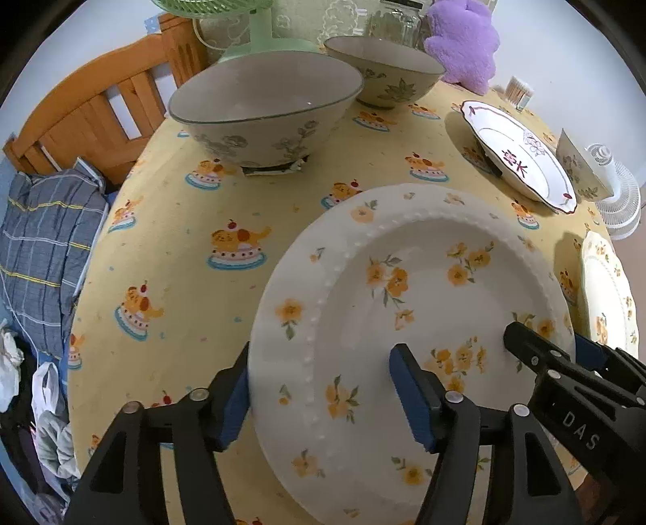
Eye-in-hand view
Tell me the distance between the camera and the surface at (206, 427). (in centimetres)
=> 6.3 cm
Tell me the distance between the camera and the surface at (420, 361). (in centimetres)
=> 12.3 cm
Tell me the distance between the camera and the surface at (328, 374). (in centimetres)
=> 10.4 cm
